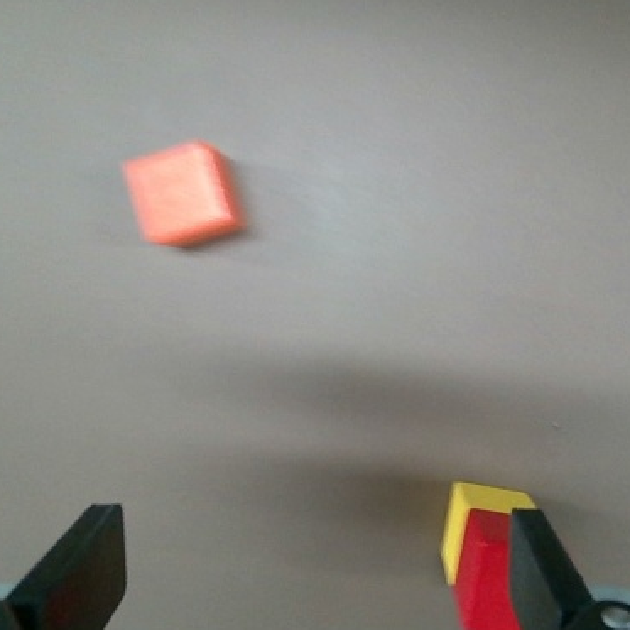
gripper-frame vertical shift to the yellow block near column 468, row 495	10 cm down
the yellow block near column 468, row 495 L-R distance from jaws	8 cm to the right
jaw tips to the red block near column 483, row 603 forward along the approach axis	18 cm
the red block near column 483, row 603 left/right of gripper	Right
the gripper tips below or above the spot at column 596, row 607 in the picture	Above
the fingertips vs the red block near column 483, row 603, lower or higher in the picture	Higher
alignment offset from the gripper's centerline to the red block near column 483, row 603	8 cm to the right, 13 cm down
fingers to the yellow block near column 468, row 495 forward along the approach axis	25 cm
